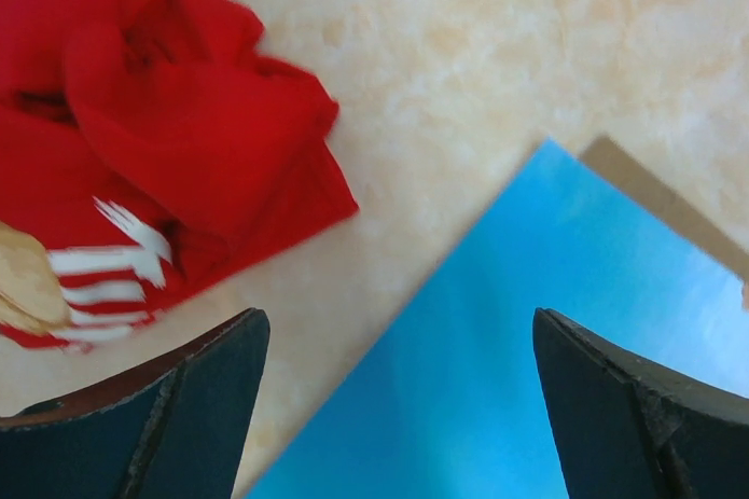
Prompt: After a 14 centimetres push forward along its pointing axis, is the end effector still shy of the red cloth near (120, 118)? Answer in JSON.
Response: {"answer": false}

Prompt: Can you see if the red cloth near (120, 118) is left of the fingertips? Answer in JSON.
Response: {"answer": true}

